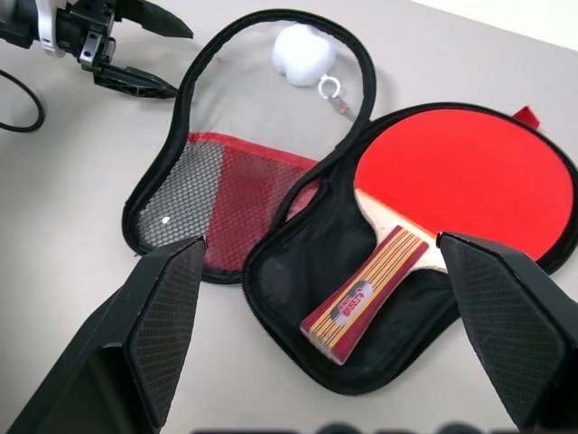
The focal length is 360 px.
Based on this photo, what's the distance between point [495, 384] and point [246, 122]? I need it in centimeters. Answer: 29.7 centimeters
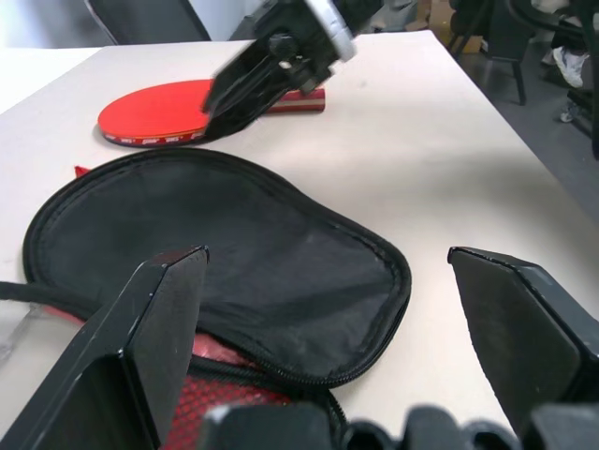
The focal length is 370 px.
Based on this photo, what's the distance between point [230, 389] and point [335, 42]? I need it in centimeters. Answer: 20.7 centimeters
